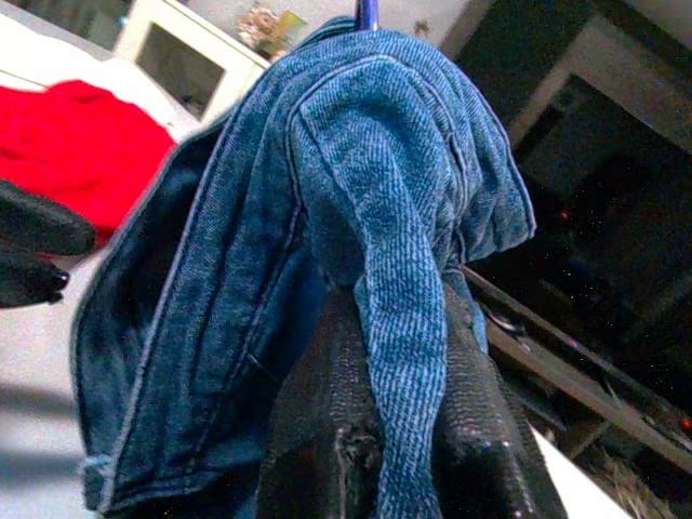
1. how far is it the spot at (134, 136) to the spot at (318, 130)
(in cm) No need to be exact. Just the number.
52
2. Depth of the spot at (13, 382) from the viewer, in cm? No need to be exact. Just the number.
21
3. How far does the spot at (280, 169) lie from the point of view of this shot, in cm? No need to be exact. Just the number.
10
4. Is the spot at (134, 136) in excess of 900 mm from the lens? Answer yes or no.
no
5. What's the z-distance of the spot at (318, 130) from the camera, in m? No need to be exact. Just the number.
0.08
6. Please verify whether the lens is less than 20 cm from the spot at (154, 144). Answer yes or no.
no
